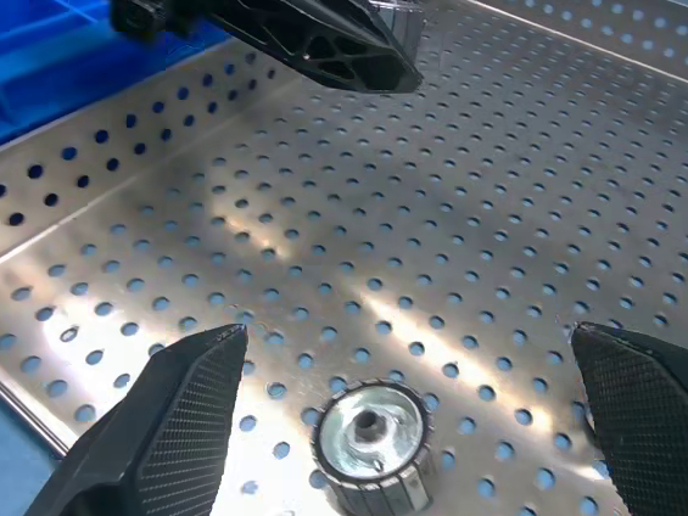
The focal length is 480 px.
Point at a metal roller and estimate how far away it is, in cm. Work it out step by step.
Location: (373, 431)
Edge pixels: (313, 452), (429, 449)
Size in pixels = √((429 - 313)² + (452 - 449)²) = 116 px
True size ≈ 3.7 cm
Distance from the camera = focal length × true size / size in pixels = 480 × 3.7 / 116 = 15.3 cm
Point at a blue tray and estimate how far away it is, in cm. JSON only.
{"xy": [23, 89], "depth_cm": 21.8}
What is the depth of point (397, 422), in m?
0.159
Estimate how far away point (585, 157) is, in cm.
30.4
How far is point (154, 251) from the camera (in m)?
0.228
